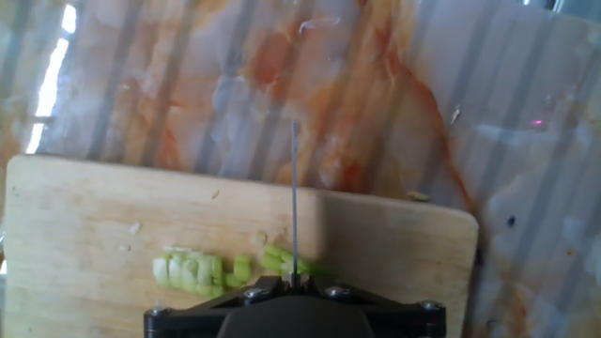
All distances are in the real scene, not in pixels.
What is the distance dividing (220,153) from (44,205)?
0.129 m

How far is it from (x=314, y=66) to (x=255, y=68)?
0.042 meters

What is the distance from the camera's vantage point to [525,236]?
0.302 m

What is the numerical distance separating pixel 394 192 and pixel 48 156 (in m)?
0.258

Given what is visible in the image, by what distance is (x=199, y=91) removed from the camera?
0.310 meters

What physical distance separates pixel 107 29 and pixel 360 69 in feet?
0.609

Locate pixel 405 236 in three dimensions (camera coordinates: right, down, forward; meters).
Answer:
(0.070, 0.049, 0.291)

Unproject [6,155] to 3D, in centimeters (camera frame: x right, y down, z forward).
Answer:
(-22.5, -0.8, 32.3)

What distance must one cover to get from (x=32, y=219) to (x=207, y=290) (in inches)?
5.39

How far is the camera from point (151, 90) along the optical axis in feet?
1.024

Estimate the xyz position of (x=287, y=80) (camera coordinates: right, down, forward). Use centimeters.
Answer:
(-1.1, -6.1, 30.5)

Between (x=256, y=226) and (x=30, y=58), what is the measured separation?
0.210 m

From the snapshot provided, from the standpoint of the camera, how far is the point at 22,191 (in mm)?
304

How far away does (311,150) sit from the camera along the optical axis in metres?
0.308

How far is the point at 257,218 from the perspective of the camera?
296 millimetres

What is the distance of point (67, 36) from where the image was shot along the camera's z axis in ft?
1.025

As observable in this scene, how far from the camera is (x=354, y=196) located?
11.59 inches

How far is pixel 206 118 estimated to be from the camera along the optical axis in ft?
1.021

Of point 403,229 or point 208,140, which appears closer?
point 403,229
